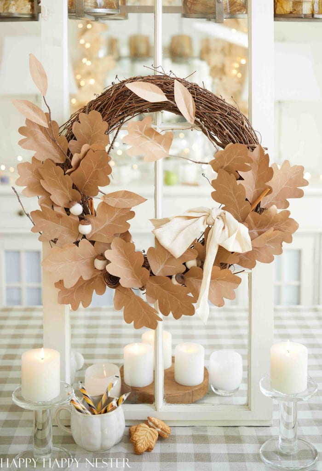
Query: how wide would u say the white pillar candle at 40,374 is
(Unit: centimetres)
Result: About 7.4 cm
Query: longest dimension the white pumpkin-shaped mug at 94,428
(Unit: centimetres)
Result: About 13.5 cm
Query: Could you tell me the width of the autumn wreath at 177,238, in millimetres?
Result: About 548 mm
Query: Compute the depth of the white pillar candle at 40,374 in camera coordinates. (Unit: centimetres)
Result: About 151.5 cm
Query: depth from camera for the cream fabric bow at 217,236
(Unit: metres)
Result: About 1.529 m
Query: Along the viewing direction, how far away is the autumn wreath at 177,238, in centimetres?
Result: About 154.0 cm
